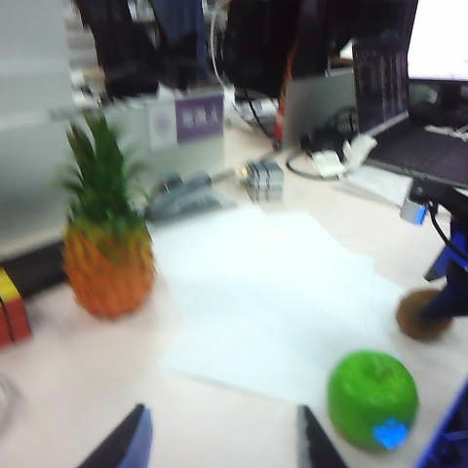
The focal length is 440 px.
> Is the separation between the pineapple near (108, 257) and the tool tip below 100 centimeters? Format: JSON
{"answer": true}
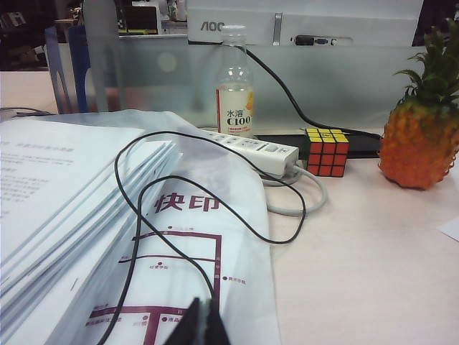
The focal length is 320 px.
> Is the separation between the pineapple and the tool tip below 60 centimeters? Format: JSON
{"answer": true}
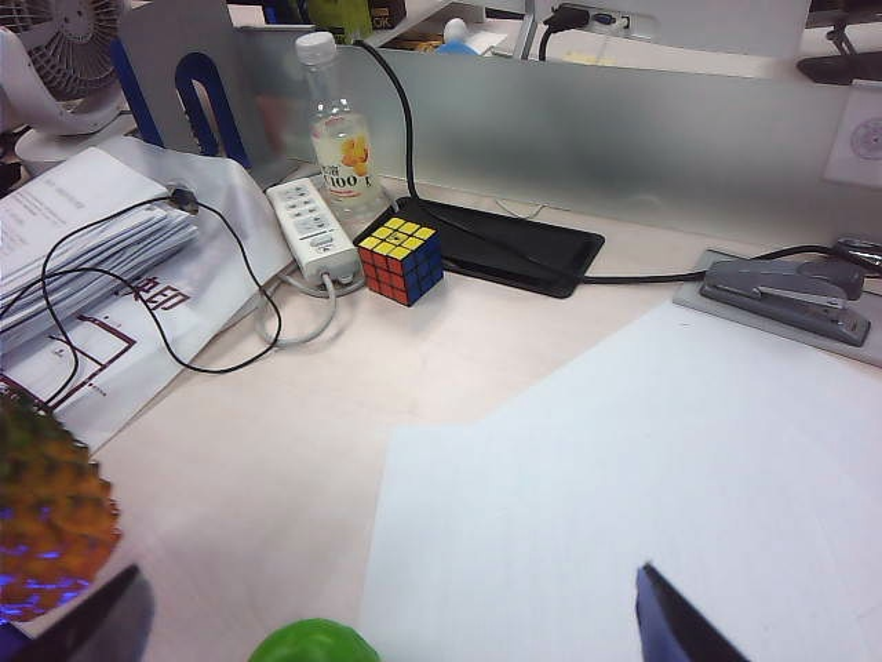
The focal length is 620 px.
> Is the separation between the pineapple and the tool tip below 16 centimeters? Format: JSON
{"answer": false}
